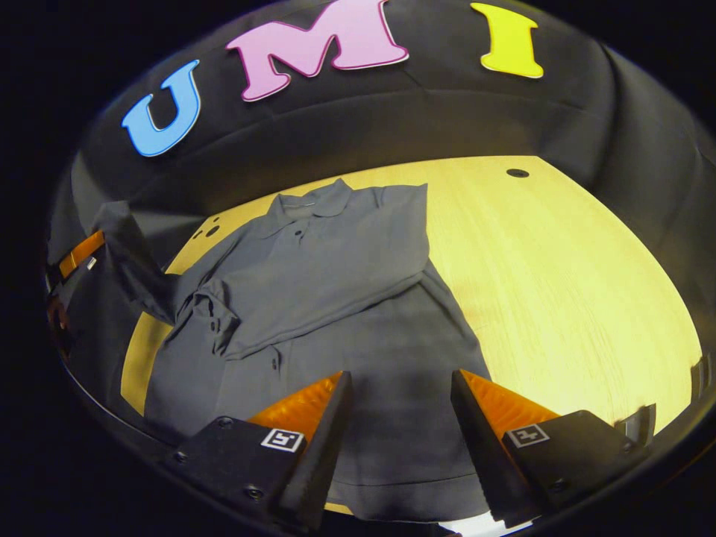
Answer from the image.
Which is further off, point (x=406, y=299) or point (x=218, y=177)? Point (x=218, y=177) is the farther one.
What depth would a depth sensor at the camera report for point (x=271, y=236)? No need to be exact. 461 mm or so.
How far from the camera would you say point (x=311, y=357) is? No need to be exact. Depth: 226 mm.
